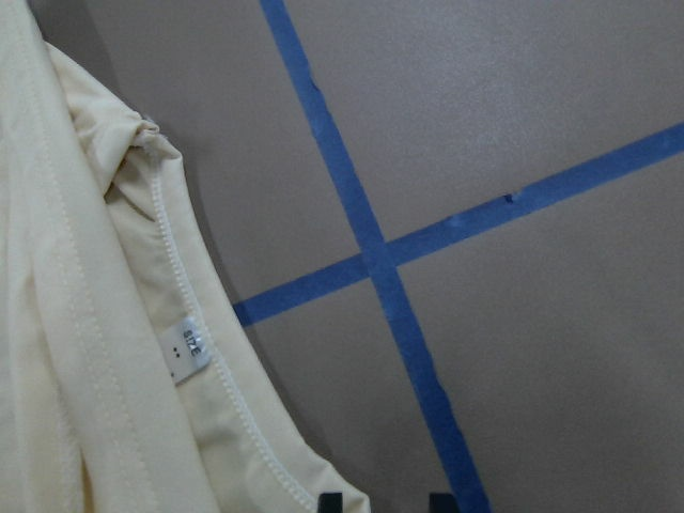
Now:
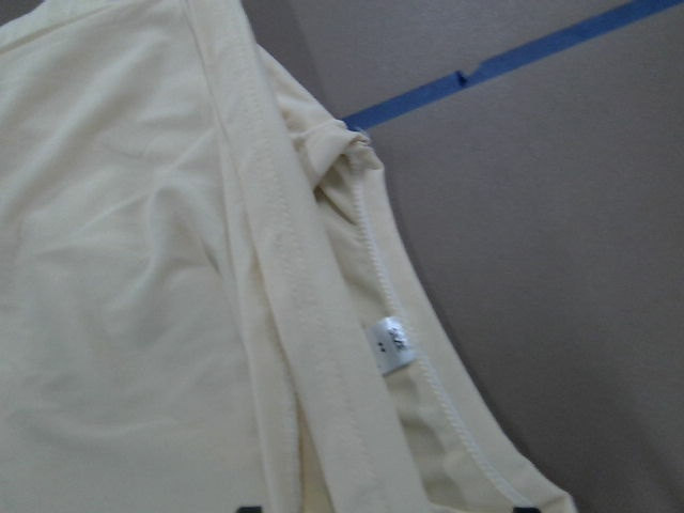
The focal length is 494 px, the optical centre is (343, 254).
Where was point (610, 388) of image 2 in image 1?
out of view
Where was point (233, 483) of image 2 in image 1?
out of view
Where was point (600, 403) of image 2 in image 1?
out of view
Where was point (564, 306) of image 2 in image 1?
out of view
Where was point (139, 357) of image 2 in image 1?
out of view
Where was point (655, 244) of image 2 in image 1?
out of view
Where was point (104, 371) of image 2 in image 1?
out of view
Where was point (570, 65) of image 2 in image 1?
out of view
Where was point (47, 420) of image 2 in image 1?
out of view
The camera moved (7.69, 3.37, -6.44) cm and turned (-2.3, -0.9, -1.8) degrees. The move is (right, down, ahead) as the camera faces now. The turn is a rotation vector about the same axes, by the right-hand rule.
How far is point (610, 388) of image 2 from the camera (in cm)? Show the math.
In image 1: out of view, so can't triangulate
Depth ≈ 19.3 cm
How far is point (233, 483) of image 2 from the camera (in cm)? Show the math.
In image 1: out of view, so can't triangulate
Depth ≈ 20.9 cm
